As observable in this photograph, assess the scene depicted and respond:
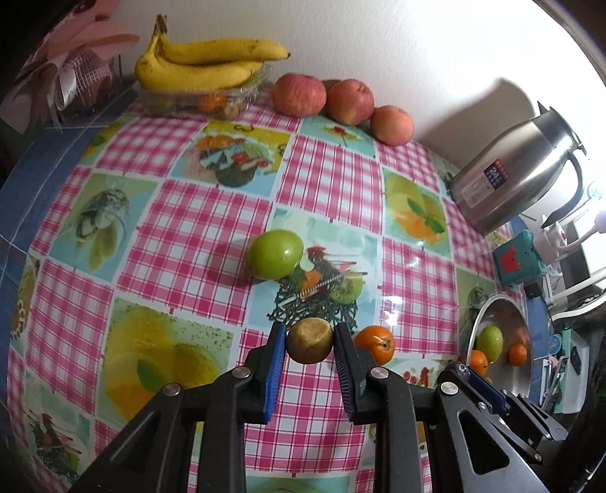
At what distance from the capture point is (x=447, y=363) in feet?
0.722

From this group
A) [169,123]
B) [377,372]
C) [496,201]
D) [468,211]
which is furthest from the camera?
[468,211]

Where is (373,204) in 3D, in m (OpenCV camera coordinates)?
(0.078, -0.074, 0.262)

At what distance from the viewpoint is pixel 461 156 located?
36.8cm

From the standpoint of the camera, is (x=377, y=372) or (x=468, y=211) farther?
(x=468, y=211)

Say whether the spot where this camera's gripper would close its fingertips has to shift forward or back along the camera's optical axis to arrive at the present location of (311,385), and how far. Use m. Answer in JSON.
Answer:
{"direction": "forward", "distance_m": 0.047}

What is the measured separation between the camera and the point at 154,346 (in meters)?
0.151

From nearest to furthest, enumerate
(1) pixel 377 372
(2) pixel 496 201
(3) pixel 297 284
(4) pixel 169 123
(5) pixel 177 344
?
(1) pixel 377 372 → (5) pixel 177 344 → (3) pixel 297 284 → (4) pixel 169 123 → (2) pixel 496 201

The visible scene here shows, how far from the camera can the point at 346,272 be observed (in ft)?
0.731

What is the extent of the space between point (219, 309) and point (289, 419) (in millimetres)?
108

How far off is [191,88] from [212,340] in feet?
0.945

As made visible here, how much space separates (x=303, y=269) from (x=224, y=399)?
6.25 inches

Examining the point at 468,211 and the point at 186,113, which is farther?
the point at 468,211

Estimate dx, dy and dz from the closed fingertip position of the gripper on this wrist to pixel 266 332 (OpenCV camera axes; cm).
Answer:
(-3.3, 1.9, 5.3)

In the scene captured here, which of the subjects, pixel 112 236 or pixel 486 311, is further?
pixel 486 311

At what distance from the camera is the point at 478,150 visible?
343 millimetres

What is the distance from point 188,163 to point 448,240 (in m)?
0.347

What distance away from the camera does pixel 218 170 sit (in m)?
0.221

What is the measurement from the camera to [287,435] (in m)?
0.155

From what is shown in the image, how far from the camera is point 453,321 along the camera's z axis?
242mm

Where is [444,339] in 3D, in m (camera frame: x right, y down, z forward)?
(0.161, 0.085, 0.229)

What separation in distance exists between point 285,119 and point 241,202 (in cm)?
16.9

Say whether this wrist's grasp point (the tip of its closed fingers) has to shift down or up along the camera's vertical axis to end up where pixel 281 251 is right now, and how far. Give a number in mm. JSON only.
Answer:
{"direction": "up", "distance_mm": 46}

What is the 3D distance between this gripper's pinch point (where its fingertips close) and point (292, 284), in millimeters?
77

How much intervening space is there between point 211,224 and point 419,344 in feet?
0.797

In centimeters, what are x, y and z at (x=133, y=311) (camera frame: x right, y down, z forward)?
(-14.7, 3.7, 15.4)

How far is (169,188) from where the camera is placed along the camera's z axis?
0.200 metres
